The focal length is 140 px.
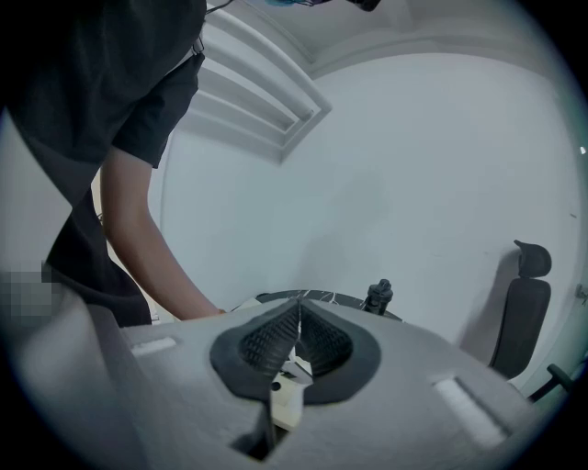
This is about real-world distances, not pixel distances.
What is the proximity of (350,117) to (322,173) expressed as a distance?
1.648ft

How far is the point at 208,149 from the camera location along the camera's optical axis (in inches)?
33.52

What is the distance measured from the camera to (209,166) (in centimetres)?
88.9

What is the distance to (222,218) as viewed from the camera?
103.5 centimetres

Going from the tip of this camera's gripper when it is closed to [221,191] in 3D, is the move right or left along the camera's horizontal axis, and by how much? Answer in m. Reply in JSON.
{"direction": "left", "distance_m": 0.565}

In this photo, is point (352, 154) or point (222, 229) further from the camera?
point (222, 229)

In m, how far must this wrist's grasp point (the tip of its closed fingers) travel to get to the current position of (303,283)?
1.119

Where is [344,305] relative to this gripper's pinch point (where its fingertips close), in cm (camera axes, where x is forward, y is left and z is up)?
(53.0, -26.7, -33.1)

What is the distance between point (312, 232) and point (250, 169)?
77.4 cm

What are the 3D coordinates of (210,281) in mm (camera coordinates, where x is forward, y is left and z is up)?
(1019, 701, -426)

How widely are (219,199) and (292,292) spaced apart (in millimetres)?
866

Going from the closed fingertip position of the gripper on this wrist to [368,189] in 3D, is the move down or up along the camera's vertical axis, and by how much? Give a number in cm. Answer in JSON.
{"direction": "up", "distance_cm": 31.6}

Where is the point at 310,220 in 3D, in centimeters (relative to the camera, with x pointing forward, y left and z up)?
(109.6, -13.3, 8.1)

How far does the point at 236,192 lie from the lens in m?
1.082

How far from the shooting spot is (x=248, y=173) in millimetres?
1126

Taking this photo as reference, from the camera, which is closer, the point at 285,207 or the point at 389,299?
the point at 389,299

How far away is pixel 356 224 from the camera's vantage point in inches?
33.57

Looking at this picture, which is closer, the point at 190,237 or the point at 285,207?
the point at 190,237

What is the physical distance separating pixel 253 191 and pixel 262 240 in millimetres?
473

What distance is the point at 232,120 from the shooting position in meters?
0.921

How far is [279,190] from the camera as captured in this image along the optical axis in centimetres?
133.7

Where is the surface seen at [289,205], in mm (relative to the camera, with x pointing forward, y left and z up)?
(1247, 42, 235)

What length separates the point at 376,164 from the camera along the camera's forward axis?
75.6 cm

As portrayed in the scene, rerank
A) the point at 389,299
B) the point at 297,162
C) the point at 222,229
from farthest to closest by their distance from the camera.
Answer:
the point at 297,162, the point at 222,229, the point at 389,299

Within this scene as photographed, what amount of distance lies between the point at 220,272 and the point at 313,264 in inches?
31.01

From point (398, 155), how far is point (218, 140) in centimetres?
127.1

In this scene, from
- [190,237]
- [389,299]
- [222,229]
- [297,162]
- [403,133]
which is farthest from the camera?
[297,162]
